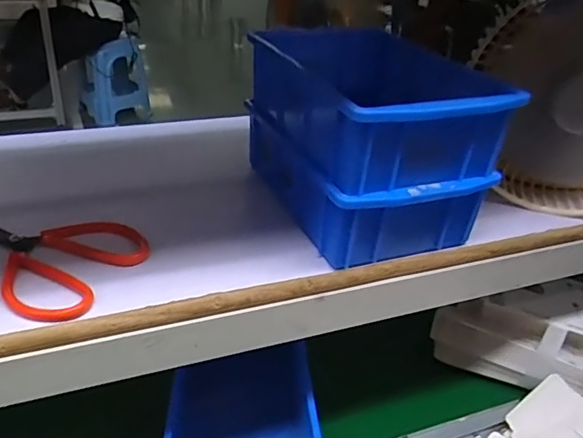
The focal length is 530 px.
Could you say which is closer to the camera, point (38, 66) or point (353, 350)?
point (353, 350)

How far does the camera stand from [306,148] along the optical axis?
386mm

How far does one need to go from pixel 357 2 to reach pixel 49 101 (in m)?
2.032

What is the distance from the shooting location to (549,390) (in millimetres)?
543

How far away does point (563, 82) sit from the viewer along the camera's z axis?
419 mm

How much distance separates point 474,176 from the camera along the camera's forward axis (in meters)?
0.378

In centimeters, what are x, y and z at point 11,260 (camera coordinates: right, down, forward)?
(-18.7, 2.7, 34.4)

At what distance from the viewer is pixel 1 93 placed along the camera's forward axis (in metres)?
2.474

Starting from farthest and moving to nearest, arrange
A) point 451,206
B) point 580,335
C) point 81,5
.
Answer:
point 81,5, point 580,335, point 451,206

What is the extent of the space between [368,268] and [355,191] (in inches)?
2.89

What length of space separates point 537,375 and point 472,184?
1.022ft

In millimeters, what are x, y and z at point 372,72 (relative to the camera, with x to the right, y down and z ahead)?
(72, -131, 476)

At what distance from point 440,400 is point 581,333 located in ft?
0.575

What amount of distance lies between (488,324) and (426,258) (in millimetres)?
261

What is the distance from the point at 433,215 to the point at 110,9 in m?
2.563

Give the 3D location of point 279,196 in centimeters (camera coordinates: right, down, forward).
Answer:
(-1.0, -1.9, 45.1)

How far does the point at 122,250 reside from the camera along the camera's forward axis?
370 millimetres

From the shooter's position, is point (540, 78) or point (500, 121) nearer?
point (500, 121)

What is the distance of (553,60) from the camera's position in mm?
409

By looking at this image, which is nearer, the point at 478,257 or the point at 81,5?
the point at 478,257

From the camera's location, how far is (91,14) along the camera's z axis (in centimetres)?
249.3

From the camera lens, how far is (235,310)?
35.4cm

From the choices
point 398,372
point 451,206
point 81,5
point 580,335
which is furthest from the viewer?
point 81,5
